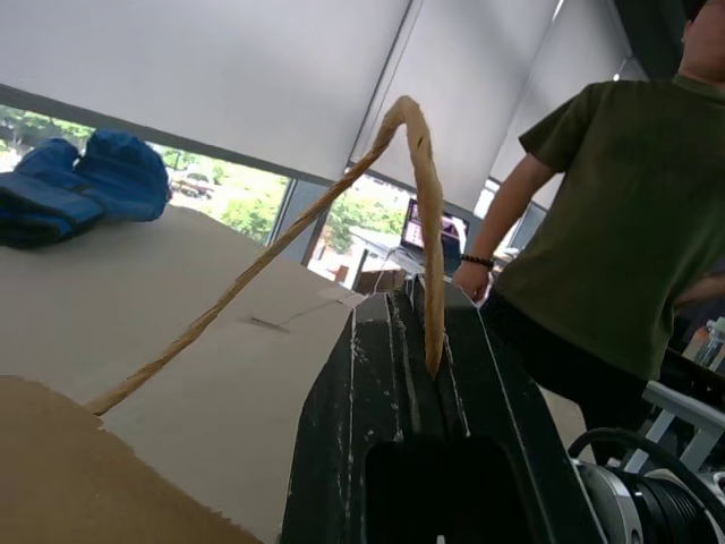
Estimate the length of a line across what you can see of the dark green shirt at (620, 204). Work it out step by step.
Real span ≈ 57.4 cm
Endpoints: (595, 355), (642, 82)
Span in pixels = √((642 - 595)² + (355 - 82)²) = 277 px
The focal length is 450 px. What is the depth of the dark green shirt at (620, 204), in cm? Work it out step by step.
Distance from the camera = focal length · real span / span in pixels = 450 · 57.4 / 277 = 93.2 cm
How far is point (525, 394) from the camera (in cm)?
6.2
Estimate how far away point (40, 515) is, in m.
0.129
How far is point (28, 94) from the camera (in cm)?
71.8
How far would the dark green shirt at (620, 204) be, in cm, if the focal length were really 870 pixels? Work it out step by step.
Distance from the camera = focal length · real span / span in pixels = 870 · 57.4 / 277 = 180.3 cm
